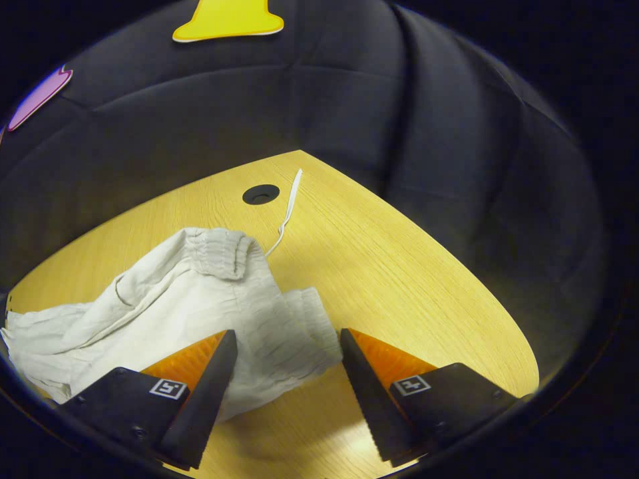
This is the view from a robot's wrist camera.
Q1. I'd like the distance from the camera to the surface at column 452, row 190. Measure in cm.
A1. Around 41.8 cm.

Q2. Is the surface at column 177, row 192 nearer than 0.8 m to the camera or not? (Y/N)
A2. Y.

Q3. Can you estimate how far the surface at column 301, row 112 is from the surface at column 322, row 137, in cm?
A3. Around 7.9 cm.

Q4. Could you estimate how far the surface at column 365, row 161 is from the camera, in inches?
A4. Around 19.0 in.

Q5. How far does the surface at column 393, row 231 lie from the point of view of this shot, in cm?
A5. Around 24.2 cm.

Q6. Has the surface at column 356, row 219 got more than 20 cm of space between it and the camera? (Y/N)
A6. Y.

